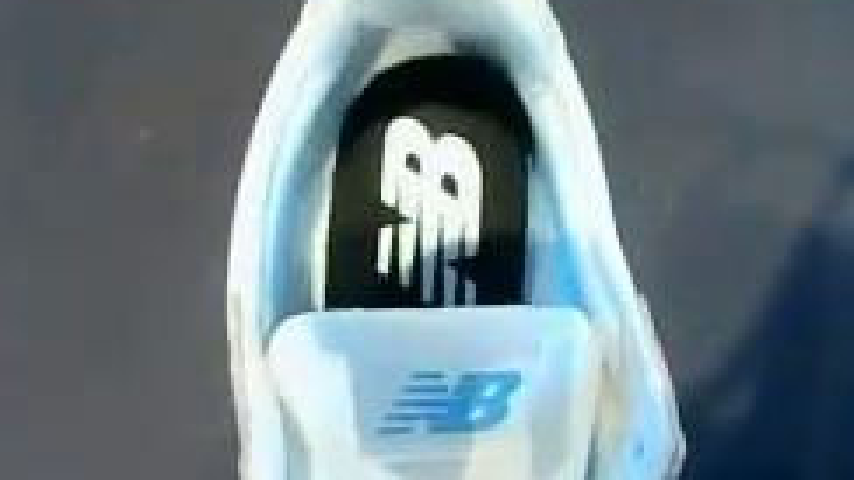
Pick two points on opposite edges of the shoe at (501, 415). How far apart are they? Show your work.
True size ≈ 8.6 cm
Edge pixels: (241, 431), (674, 405)
Size in the image = √((674 − 241)² + (431 − 405)²) = 434 px
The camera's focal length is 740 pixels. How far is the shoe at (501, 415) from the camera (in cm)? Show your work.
Depth = focal length × true size ÷ size in the image = 740 × 8.6 ÷ 434 = 14.7 cm
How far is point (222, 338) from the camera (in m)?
0.24
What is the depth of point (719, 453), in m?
0.25
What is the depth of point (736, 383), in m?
0.25
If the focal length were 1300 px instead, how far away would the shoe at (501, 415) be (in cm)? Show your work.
Depth = focal length × true size ÷ size in the image = 1300 × 8.6 ÷ 434 = 25.8 cm
